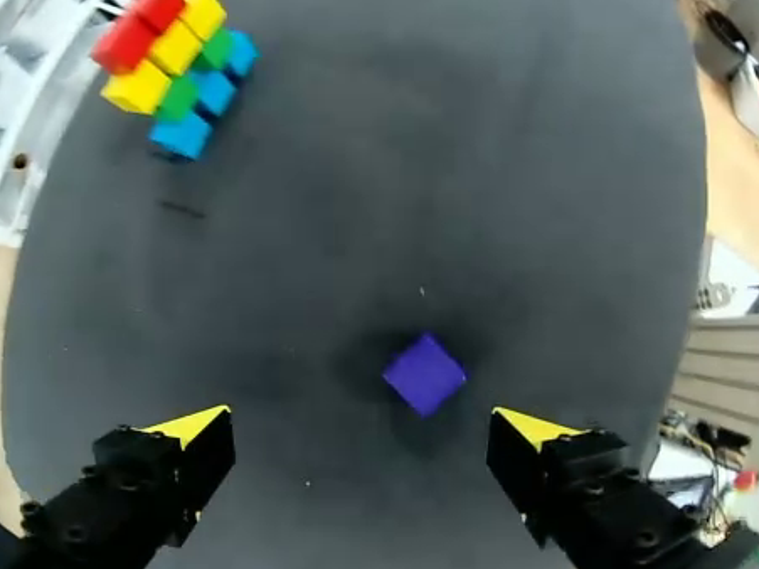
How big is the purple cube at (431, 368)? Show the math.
Actual size ≈ 3.1 cm
Edge pixels: (402, 398), (448, 352)
Apparent size = sqrt((448 - 402)^2 + (398 - 352)^2) = 65 px
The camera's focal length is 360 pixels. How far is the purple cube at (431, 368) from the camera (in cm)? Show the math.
Distance = focal length * actual size / apparent size = 360 * 3.1 / 65 = 17.2 cm
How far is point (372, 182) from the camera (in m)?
0.21
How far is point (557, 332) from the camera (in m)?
0.18
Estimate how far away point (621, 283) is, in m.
0.17
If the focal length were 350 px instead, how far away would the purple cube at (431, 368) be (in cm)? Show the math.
Distance = focal length * actual size / apparent size = 350 * 3.1 / 65 = 16.7 cm
